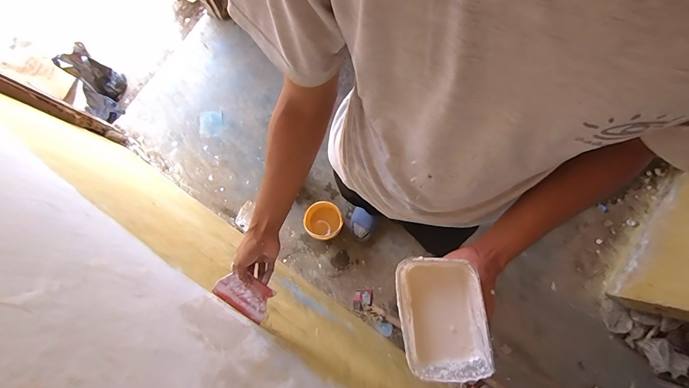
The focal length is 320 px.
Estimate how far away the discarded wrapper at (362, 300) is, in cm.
142.4
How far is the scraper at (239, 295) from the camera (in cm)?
63.9
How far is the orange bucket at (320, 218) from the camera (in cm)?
139.7
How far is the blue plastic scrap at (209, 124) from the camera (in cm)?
155.6
